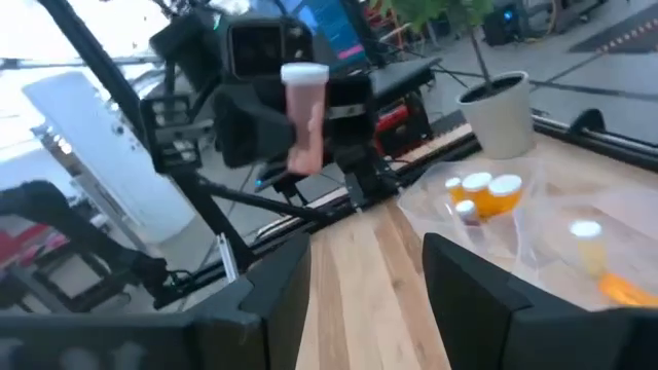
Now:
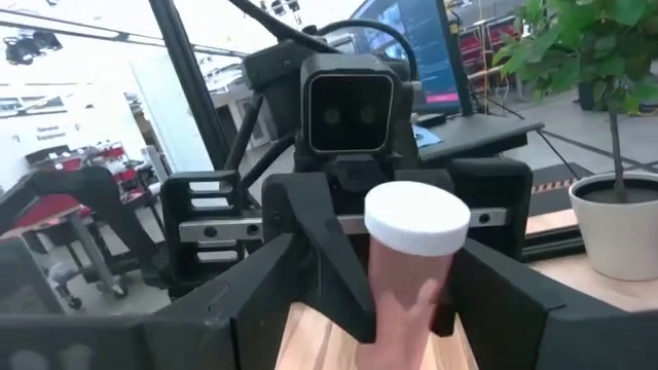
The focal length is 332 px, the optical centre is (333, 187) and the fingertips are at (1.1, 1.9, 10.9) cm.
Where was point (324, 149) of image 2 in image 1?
[244, 75]
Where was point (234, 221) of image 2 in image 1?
[194, 126]
